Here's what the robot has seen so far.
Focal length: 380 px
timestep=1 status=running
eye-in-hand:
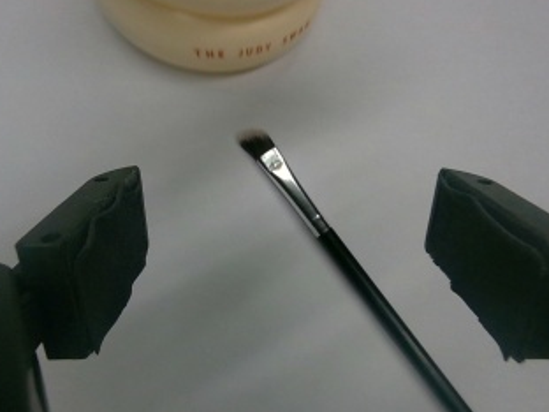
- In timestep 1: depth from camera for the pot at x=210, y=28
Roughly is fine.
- 14 centimeters
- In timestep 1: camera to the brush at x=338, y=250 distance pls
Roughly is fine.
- 16 centimeters
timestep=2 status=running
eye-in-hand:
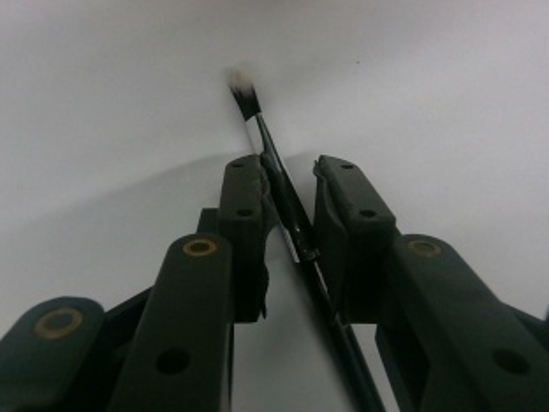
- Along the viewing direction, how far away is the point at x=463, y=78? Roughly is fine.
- 11 centimeters
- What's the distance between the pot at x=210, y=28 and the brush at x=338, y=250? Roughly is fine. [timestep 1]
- 10 centimeters
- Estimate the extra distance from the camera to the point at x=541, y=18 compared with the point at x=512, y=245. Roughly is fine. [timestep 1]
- 15 centimeters
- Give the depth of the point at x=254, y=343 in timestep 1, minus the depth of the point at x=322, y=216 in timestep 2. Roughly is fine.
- 5 centimeters
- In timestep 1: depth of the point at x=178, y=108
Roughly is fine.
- 16 centimeters
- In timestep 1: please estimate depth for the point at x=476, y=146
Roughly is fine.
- 19 centimeters
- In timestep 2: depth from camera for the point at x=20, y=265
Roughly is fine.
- 10 centimeters
